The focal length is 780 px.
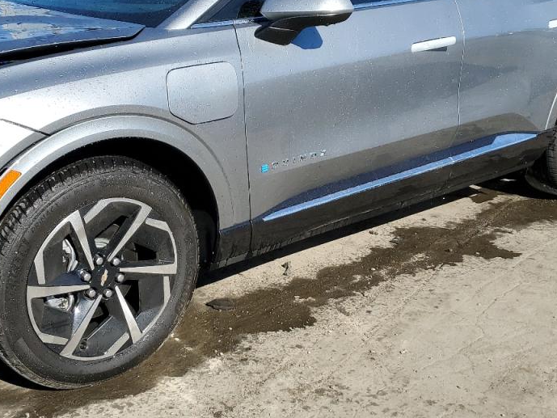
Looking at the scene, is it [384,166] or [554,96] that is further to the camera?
[554,96]

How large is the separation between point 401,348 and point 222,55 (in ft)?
4.19

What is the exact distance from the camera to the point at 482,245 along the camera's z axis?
407cm

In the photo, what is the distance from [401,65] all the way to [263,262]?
115 centimetres

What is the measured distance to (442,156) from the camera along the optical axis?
145 inches

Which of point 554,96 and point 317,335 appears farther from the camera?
point 554,96

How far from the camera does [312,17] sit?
2.76 meters

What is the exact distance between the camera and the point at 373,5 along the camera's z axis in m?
3.25

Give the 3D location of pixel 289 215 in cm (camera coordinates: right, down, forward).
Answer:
(4, 2, 309)

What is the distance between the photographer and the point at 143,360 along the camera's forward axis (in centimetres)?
280

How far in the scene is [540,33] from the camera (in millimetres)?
4004

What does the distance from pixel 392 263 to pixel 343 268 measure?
0.24 m

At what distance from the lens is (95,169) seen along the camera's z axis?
2.47 metres

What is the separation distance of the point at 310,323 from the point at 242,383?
53 cm

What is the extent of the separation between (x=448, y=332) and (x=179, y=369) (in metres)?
1.06

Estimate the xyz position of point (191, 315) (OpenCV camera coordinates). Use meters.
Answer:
(-0.36, 0.44, 3.26)

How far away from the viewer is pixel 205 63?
268cm

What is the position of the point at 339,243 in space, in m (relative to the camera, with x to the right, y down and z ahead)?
(0.30, 0.17, 4.04)

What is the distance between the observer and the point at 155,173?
266 cm

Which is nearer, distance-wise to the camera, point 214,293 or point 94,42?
point 94,42

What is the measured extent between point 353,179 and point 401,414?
103 centimetres

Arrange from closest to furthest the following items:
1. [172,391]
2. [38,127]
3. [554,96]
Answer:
[38,127], [172,391], [554,96]

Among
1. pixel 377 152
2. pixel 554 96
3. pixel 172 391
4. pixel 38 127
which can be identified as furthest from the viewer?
pixel 554 96
